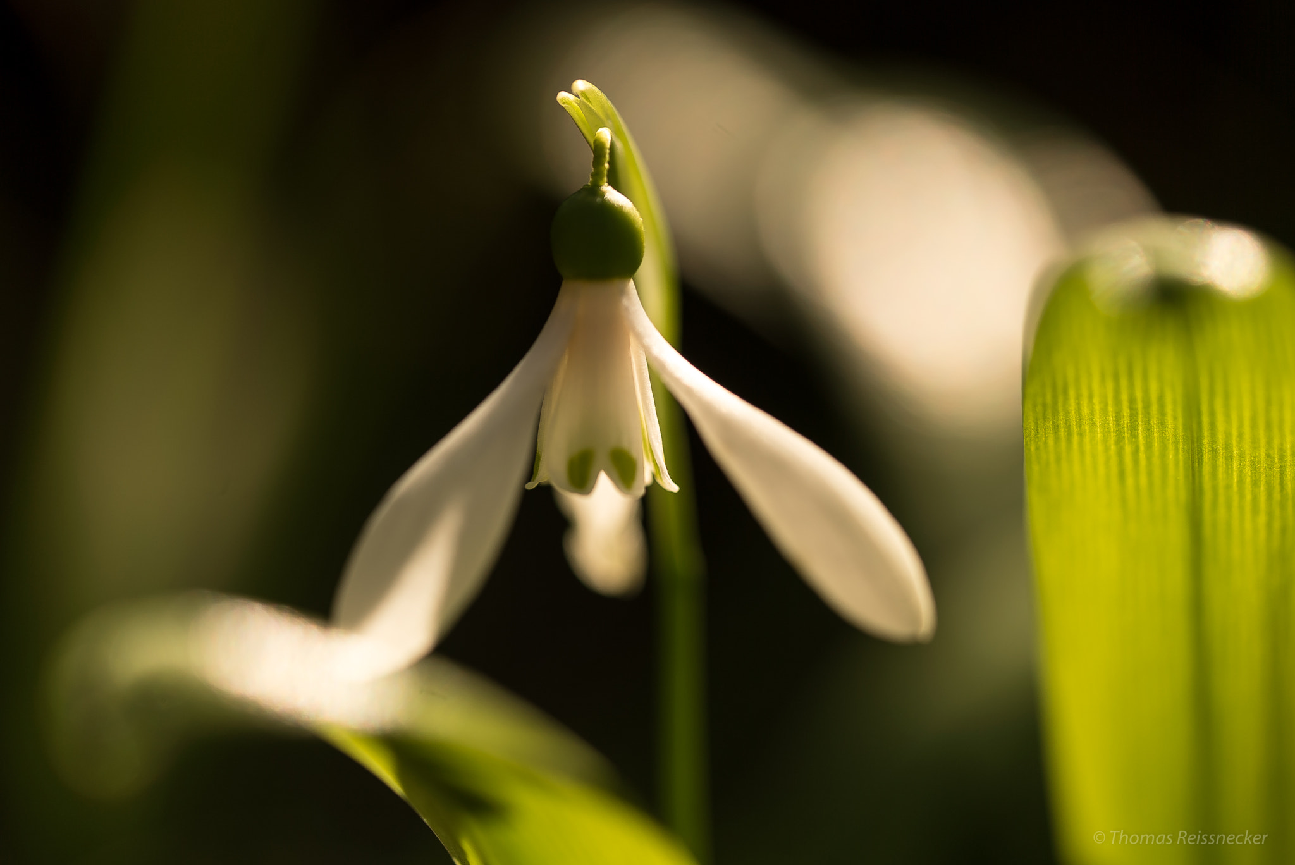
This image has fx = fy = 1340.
1. Can you tell how far the snowdrop flower at (613,465) is from the camera?
3.1 inches
2. What is the real-world size of the curved white petal at (447,515) at its longest?
0.9 inches
3. Edge to edge, how wide is the inner white petal at (595,399)?
0.2 inches
4. Okay, and how long is the inner white petal at (595,399)?
0.5 inches
